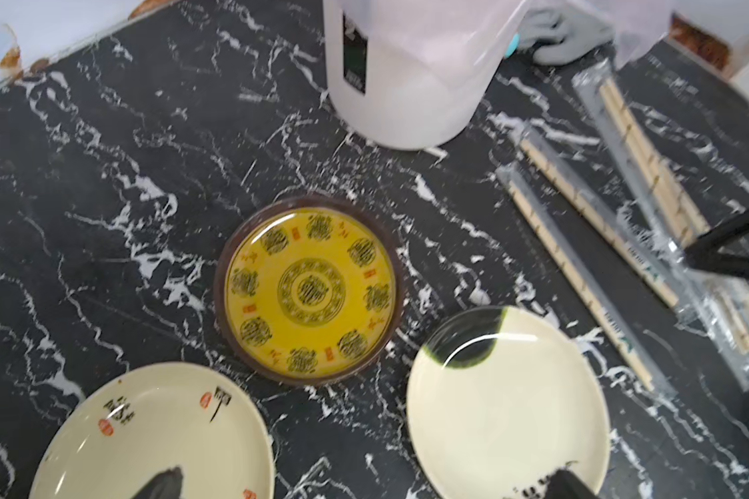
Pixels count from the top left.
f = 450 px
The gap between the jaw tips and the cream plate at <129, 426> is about 27.4 cm.
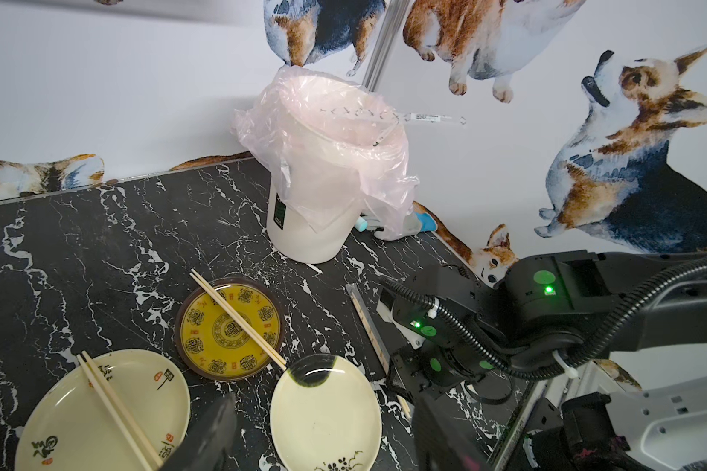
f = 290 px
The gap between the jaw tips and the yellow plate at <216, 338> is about 34.5 cm.
